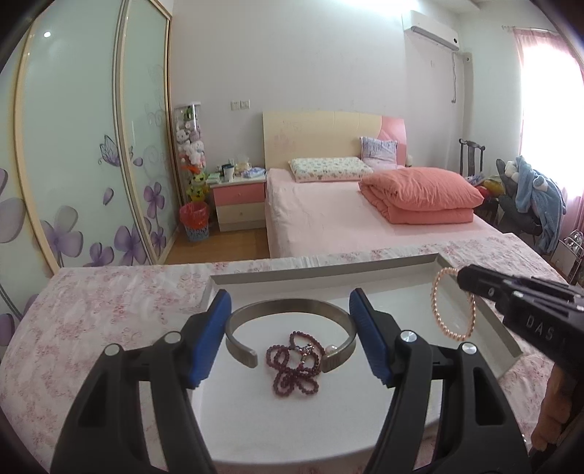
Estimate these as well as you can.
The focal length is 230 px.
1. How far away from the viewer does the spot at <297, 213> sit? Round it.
125 cm
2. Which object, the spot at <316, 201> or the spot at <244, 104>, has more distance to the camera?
the spot at <244, 104>
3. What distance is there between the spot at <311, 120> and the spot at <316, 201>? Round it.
101 cm
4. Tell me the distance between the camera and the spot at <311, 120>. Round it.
189 cm
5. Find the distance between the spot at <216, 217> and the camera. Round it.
203 cm
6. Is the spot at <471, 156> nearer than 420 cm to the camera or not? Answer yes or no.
yes
